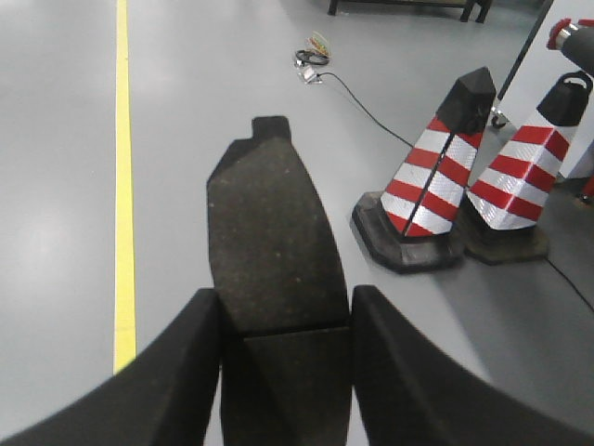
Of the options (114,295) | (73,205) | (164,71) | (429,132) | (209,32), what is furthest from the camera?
(209,32)

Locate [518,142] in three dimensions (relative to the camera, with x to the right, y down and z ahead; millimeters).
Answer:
(797, -210, 1586)

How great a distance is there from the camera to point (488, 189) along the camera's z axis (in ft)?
5.616

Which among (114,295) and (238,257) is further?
(114,295)

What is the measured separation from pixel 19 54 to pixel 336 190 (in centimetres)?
166.9

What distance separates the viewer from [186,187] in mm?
1728

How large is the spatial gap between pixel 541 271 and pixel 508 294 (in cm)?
20.4

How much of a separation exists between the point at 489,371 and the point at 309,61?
1.866 metres

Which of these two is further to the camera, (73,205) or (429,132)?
(73,205)

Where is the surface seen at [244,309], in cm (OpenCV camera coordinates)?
(-1.2, 2.9, 12.6)

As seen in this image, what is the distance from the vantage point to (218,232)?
0.128 m

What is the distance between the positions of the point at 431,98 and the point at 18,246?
2.105 metres

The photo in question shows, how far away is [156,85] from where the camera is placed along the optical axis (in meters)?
2.213

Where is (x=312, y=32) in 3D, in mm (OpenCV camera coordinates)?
(164, -1090, 2934)

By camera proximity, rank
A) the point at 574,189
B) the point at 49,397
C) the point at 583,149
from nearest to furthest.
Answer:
the point at 49,397 < the point at 583,149 < the point at 574,189

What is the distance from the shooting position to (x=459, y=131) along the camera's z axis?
135.8cm

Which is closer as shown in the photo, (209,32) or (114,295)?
(114,295)

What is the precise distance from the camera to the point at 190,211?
164.1 centimetres

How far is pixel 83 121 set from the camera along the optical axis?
6.301 ft

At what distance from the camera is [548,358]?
1.435 metres

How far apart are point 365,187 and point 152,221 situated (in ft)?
2.817

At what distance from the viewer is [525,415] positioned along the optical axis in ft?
0.237

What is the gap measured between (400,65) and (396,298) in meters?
1.745
